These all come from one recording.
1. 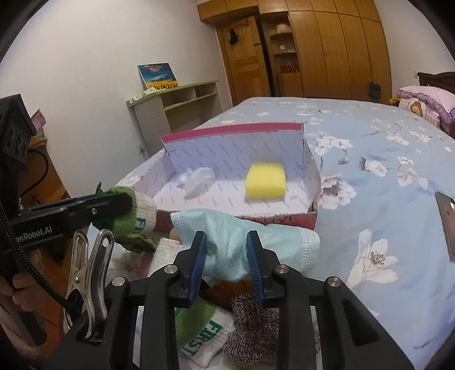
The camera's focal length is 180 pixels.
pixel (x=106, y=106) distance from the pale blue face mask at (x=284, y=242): 163.0 cm.
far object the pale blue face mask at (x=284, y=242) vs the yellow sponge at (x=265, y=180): The yellow sponge.
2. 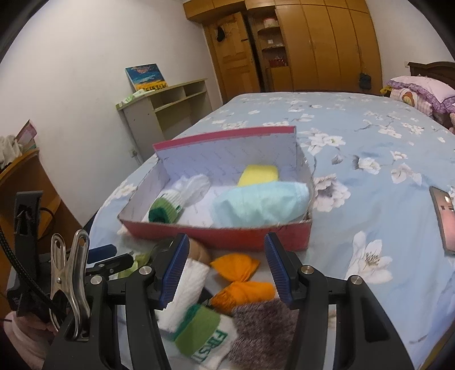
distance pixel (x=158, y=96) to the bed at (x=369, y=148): 186.2 cm.
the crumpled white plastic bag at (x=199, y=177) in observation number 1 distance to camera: 29.2 cm.
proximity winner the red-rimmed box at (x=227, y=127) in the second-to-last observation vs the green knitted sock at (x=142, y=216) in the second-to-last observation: The green knitted sock.
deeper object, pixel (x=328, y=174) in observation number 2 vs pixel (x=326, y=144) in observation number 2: Pixel (x=326, y=144) in observation number 2.
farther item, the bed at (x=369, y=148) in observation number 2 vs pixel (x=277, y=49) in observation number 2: Pixel (x=277, y=49) in observation number 2.
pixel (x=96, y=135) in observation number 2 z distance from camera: 110.2 cm.
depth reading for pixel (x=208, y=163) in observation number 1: 34.9 cm.
